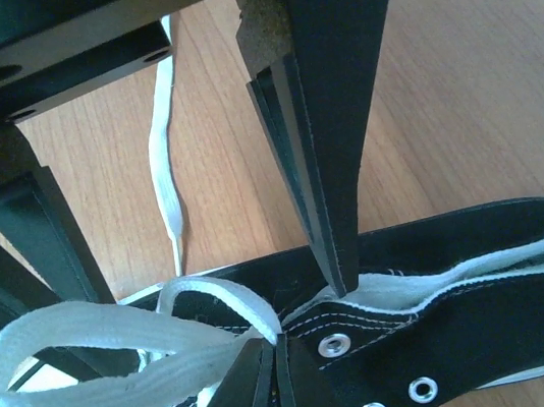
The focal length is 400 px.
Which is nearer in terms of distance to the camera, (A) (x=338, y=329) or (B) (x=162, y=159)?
(A) (x=338, y=329)

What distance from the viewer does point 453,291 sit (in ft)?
0.410

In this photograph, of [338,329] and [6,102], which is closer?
[6,102]

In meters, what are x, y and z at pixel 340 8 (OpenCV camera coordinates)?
(0.011, -0.031, 0.065)

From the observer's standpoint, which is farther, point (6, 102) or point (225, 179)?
point (225, 179)

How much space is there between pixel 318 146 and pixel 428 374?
3.53 inches

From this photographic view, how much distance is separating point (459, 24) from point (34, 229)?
0.226 meters

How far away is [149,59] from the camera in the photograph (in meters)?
0.108

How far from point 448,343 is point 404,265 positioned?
0.028 metres

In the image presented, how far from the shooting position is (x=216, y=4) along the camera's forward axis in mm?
264

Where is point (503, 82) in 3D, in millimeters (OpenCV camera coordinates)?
(116, -60, 200)

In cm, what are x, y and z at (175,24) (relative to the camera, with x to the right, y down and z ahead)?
(-6.3, -11.7, 26.4)

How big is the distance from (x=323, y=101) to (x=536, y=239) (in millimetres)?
93

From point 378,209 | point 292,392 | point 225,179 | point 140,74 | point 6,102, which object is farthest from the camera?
point 140,74

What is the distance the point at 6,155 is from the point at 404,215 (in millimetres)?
155

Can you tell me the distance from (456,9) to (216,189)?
0.166 metres

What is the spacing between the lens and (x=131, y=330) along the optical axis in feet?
0.278

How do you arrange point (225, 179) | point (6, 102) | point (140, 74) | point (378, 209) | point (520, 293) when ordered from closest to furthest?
point (6, 102) < point (520, 293) < point (378, 209) < point (225, 179) < point (140, 74)

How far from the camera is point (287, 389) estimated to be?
66 mm

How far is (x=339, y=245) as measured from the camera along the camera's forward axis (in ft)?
0.317

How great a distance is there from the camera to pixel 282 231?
0.193 meters

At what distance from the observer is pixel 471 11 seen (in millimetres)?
221

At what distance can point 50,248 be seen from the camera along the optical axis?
0.107 meters
